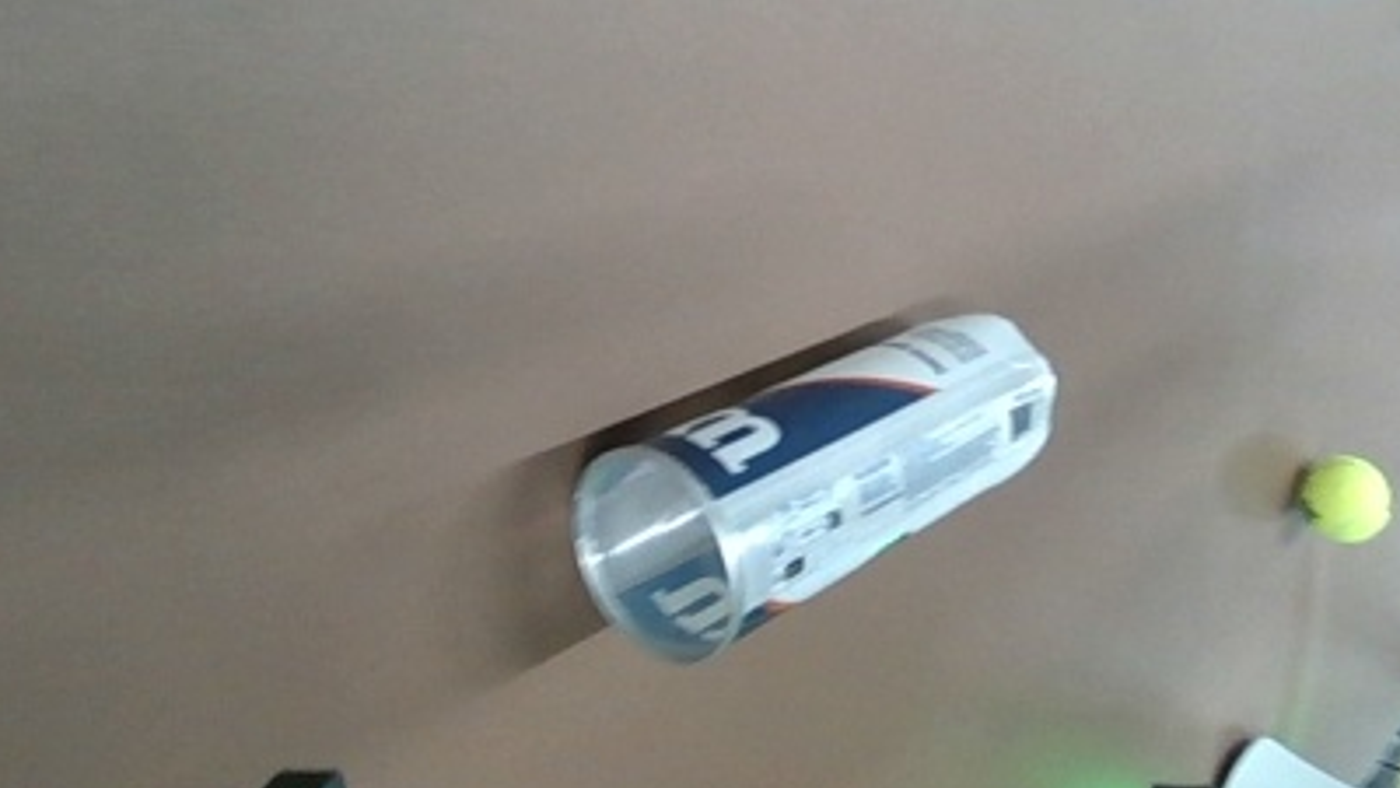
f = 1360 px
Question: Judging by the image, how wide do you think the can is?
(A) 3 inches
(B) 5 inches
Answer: (A)

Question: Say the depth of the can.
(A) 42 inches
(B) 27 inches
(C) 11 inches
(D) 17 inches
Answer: (D)

